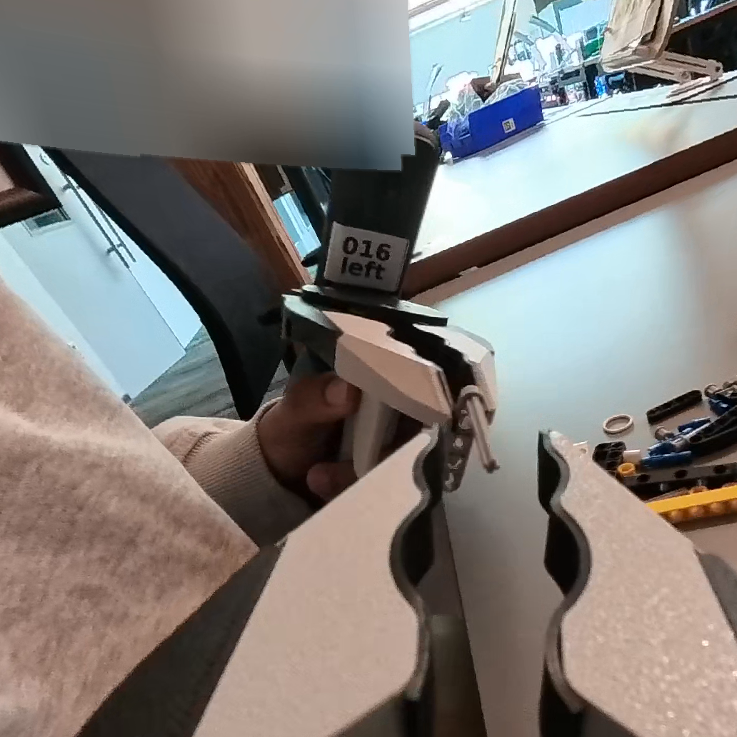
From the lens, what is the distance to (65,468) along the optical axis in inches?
8.95

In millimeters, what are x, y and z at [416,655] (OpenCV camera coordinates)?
(6, 38, 70)

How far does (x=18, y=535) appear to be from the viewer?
7.98 inches

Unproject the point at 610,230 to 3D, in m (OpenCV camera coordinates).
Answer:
(0.272, -0.150, 0.637)

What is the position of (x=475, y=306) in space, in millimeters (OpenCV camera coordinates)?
(114, -59, 601)

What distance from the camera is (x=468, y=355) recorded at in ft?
0.722

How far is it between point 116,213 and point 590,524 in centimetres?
106.8

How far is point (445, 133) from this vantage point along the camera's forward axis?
1.996 meters

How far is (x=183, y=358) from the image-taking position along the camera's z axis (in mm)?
5327

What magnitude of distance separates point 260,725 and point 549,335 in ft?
1.380

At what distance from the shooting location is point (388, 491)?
10.7cm

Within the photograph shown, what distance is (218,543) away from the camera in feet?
0.843

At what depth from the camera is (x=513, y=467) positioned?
30.2cm

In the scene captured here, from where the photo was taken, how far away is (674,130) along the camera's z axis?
860mm

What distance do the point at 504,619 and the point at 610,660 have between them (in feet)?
0.516
